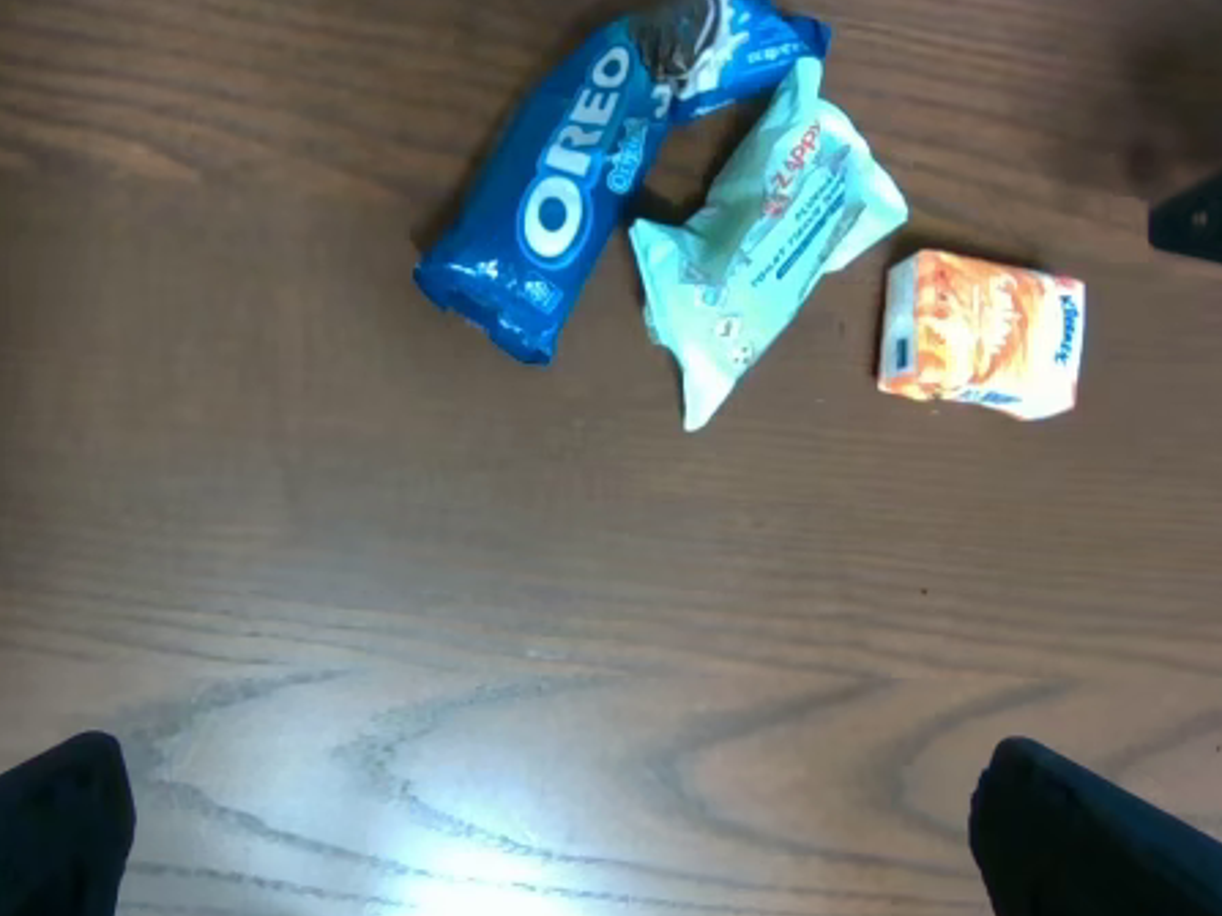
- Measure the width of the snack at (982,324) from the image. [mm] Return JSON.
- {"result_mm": 75}
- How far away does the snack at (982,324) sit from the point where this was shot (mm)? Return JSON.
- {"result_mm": 345}
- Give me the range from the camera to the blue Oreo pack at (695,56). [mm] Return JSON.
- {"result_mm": 318}
